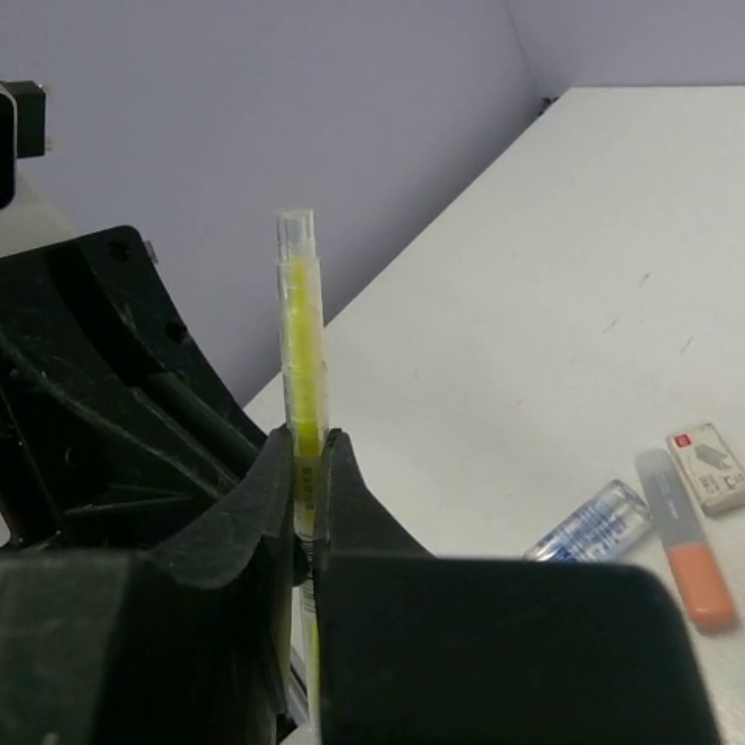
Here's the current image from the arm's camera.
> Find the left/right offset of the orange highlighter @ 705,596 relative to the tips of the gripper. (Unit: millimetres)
214 mm to the right
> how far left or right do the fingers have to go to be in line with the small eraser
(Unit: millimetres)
244 mm to the right
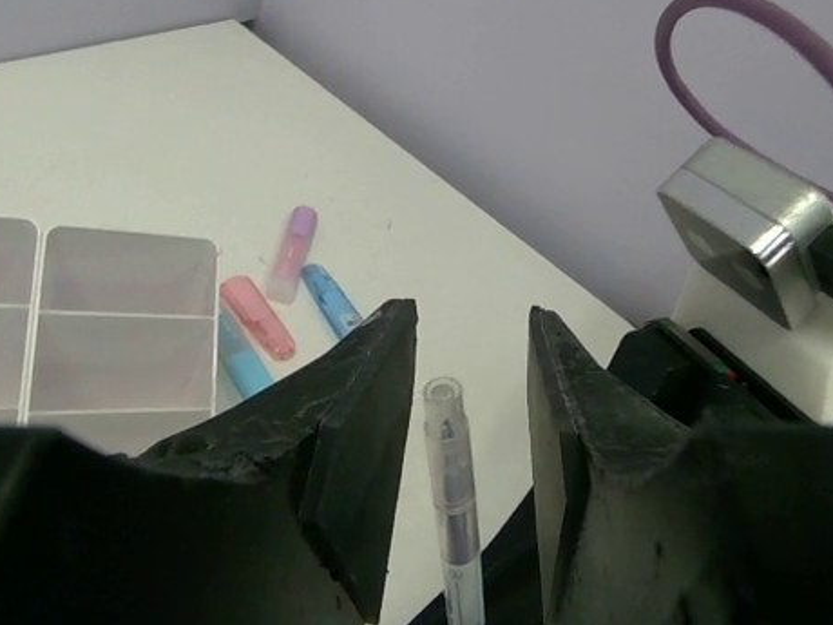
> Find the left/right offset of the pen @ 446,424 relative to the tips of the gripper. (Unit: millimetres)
4 mm to the left
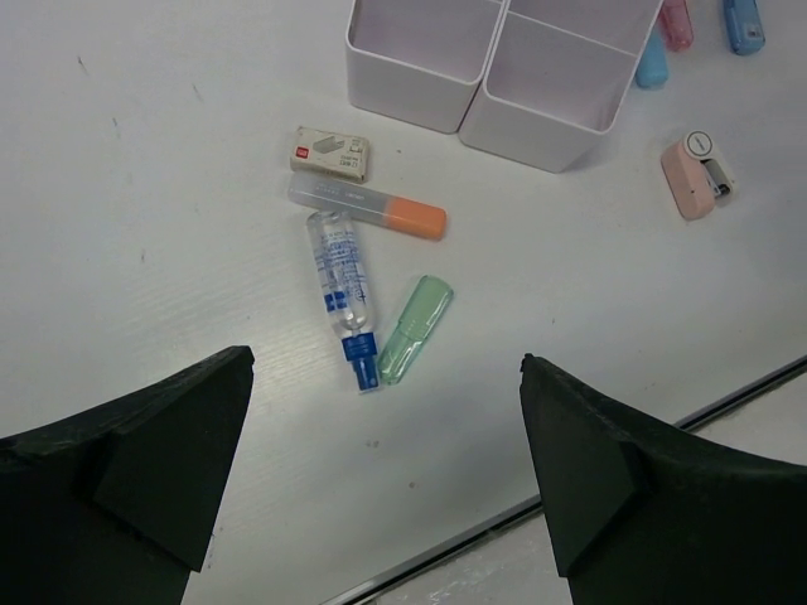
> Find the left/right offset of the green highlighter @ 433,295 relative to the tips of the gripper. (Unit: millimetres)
26 mm to the right
